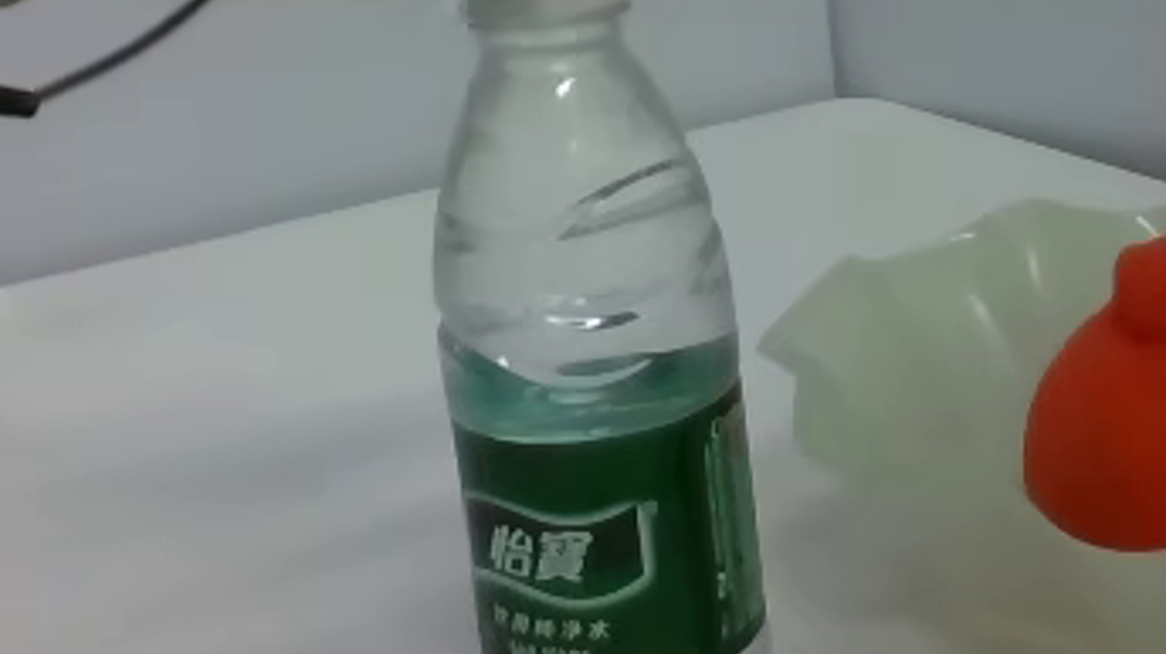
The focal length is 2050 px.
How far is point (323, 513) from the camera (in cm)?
57.6
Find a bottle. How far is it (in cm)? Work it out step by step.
Location: (584, 266)
Opposite edges: (444, 378), (737, 347)
Size in pixels = sqrt((737 - 444)**2 + (378 - 347)**2) = 295 px
Real size ~ 5.8 cm
Distance = focal length * real size / size in pixels = 2050 * 5.8 / 295 = 40.3 cm
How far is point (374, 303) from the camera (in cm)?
75.8
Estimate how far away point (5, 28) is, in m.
0.82
